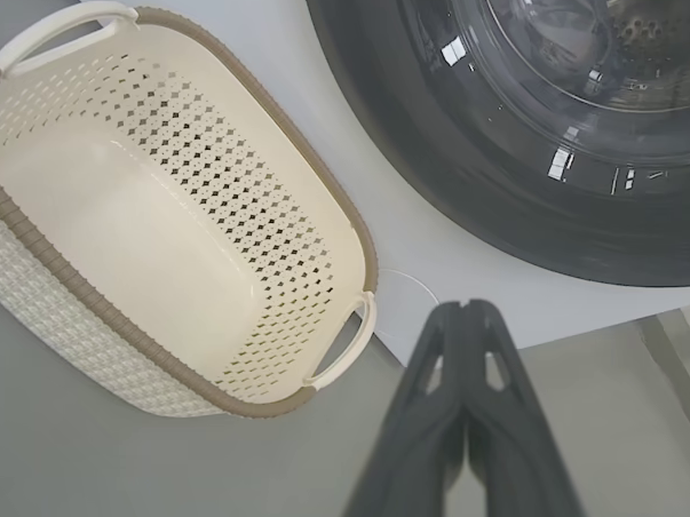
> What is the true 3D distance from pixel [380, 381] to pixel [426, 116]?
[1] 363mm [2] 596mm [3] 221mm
1
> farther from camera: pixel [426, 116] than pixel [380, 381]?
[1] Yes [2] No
2
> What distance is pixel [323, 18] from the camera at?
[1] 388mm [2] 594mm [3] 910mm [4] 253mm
1
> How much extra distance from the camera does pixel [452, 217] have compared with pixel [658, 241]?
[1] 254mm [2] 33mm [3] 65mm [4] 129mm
3
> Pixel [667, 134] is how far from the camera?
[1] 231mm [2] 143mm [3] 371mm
3
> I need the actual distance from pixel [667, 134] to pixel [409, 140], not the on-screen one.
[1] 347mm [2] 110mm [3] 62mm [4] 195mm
4
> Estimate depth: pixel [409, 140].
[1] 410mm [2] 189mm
1
